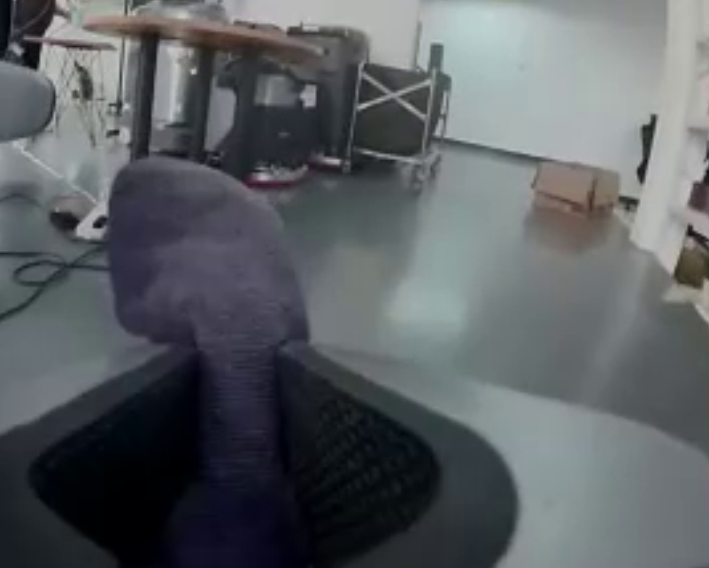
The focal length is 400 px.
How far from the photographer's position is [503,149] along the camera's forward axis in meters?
5.193

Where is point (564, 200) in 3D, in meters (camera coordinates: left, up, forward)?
(-1.383, 0.465, 2.600)

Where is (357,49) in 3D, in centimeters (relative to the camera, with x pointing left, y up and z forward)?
(-9.1, 158.4, 247.6)

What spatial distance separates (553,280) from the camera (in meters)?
1.632

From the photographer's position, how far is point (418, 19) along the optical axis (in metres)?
2.865

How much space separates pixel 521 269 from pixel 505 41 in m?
4.280

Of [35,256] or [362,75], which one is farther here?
[362,75]

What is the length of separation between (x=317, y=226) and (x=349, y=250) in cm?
23.6

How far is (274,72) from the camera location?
1.857m

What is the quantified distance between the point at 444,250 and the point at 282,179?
0.983 m

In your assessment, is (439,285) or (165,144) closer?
(439,285)

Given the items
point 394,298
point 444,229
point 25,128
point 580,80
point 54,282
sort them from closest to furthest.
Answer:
point 25,128 < point 54,282 < point 394,298 < point 444,229 < point 580,80

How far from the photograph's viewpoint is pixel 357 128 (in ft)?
8.365

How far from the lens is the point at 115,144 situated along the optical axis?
2.346 metres

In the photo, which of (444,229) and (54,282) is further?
(444,229)

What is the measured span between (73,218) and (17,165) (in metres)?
0.867

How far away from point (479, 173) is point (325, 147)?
168.8cm

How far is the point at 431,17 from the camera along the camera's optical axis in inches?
184.12

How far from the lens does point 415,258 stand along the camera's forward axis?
1588mm

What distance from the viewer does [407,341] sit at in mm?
1094

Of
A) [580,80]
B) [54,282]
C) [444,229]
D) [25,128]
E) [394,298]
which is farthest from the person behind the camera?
[580,80]

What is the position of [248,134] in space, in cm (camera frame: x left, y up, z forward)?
(39.7, 57.0, 143.4)

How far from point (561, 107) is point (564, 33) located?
914mm
